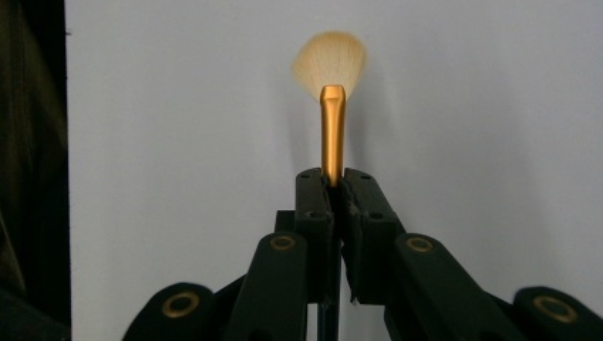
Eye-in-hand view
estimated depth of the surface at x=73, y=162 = 14.9 cm.
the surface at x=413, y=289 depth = 5.7 cm.
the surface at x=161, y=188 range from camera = 14.3 cm.
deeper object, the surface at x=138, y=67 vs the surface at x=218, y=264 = The surface at x=138, y=67.
